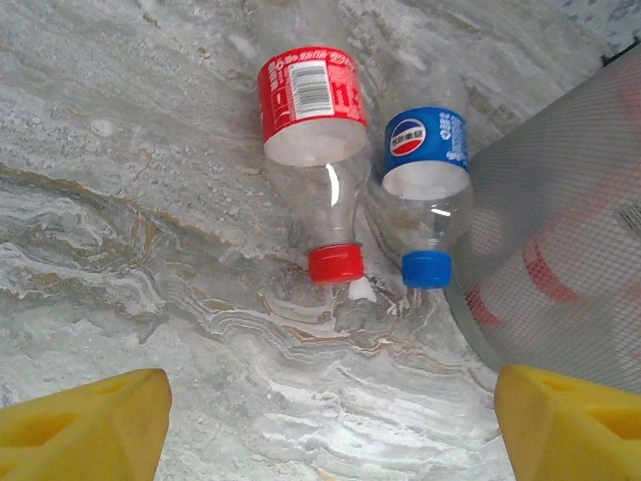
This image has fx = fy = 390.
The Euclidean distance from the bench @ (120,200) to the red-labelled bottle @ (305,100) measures 111 mm.
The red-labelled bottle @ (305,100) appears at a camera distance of 210 mm.
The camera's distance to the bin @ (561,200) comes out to 220 mm.
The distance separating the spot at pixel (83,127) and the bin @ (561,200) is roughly 265 mm.
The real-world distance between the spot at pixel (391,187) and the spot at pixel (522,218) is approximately 85 mm.
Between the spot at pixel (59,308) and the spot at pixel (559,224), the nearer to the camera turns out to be the spot at pixel (59,308).
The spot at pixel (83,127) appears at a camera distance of 207 mm.
